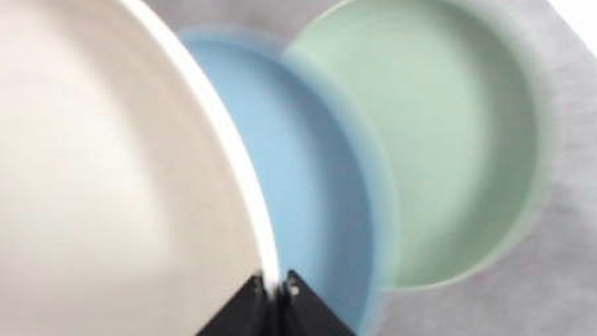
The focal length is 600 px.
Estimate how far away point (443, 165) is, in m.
0.406
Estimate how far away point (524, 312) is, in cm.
51.0
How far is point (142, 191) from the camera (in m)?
0.159
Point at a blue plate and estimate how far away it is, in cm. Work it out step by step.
Position in the image: (319, 168)
Opposite edges: (252, 32), (373, 310)
Apparent span = √((373 − 252)² + (310 − 32)²) = 303 px
True span ≈ 14.1 cm
Distance from the camera = focal length × true span ÷ apparent span = 600 × 14.1 ÷ 303 = 27.9 cm
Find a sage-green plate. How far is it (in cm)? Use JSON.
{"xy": [440, 81], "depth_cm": 40.4}
